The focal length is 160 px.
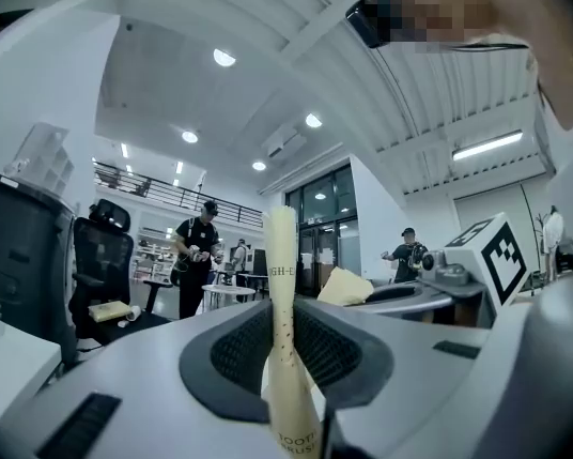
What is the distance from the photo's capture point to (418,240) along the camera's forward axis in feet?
9.816

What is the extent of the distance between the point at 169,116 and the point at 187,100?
0.990 metres

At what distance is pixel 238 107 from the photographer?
13.263 ft

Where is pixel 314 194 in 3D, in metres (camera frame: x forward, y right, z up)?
(5.963, 1.074, 1.325)

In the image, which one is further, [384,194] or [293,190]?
[293,190]

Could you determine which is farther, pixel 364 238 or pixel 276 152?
pixel 276 152

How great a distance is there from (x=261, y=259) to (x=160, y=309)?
191.0 centimetres

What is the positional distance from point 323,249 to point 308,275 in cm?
104.6

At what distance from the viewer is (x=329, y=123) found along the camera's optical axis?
151.3cm

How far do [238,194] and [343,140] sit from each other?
18.904ft

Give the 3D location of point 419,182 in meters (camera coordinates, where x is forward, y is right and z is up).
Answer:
(2.778, 2.784, 0.946)

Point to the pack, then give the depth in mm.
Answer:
(282, 301), 101 mm

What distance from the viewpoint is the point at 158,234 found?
179.04 inches

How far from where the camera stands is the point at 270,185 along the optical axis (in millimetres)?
6641

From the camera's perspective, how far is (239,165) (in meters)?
6.395

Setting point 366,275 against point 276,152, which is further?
point 276,152

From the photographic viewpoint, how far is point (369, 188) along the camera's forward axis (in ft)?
13.267

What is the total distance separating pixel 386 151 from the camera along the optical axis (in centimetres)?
203.3
